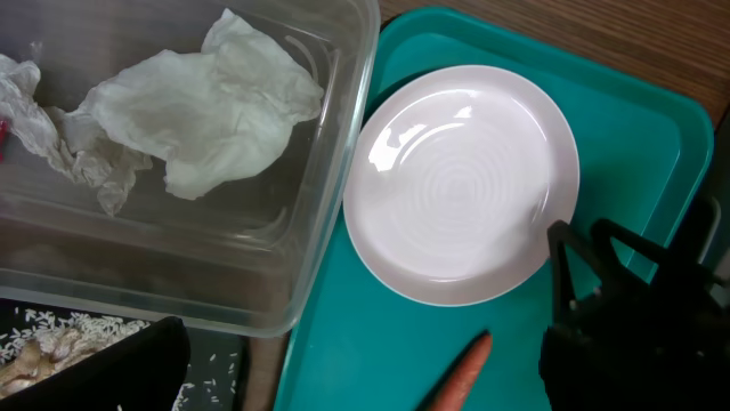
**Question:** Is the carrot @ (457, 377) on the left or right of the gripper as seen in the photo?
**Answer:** Right!

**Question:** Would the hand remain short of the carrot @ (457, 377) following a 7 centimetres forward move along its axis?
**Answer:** yes

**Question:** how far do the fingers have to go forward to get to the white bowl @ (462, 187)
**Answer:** About 204 millimetres, forward only.

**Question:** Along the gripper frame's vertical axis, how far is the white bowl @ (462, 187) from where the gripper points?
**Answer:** You'd move 45 millimetres down.

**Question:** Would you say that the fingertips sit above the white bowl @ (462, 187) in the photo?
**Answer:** No.

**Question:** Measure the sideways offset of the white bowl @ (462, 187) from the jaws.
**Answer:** Approximately 77 millimetres to the right.

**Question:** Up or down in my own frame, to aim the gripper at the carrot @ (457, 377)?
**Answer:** You'd move down.

